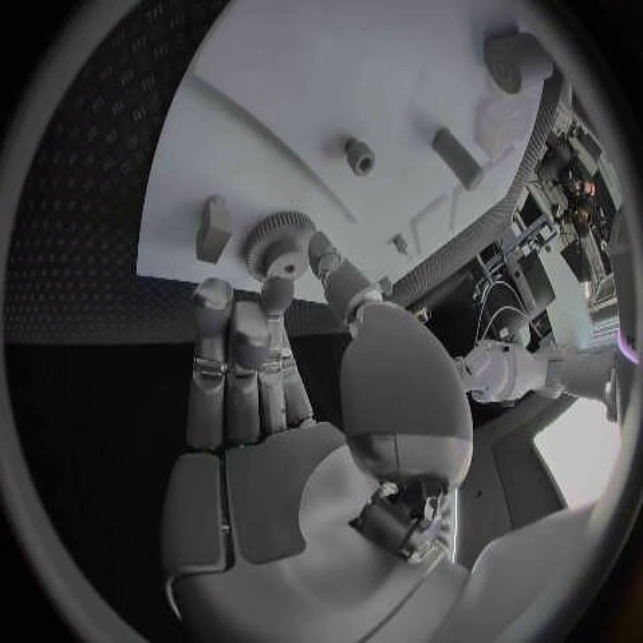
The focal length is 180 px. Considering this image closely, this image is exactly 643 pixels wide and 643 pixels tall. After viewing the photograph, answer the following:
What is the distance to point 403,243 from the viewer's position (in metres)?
0.195

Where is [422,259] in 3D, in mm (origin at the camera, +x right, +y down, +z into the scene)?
(208, -98, 309)

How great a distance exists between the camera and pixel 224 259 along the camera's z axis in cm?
12.7

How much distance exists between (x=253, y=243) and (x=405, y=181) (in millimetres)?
127

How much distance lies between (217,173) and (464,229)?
15.70 inches

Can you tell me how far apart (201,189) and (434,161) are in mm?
170

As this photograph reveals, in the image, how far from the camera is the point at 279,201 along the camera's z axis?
106 mm

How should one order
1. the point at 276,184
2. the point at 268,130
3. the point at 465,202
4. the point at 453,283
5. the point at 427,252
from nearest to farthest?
the point at 268,130 < the point at 276,184 < the point at 465,202 < the point at 427,252 < the point at 453,283

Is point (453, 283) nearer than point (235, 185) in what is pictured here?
No

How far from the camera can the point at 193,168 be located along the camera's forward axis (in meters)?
0.064

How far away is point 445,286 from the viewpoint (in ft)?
3.770

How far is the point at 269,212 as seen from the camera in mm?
110

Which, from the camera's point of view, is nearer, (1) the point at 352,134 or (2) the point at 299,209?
(1) the point at 352,134

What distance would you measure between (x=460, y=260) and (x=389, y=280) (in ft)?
1.263

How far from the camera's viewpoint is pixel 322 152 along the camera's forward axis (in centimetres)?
7.6

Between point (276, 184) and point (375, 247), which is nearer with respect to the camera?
point (276, 184)

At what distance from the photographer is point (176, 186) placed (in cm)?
6.6

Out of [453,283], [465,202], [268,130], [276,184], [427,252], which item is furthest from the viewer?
[453,283]

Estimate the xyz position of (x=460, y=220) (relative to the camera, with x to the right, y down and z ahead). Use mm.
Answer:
(236, -133, 222)

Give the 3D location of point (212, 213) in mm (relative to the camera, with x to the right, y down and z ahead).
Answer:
(-51, -43, 75)

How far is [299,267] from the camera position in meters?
0.141

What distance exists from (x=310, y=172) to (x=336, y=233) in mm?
66
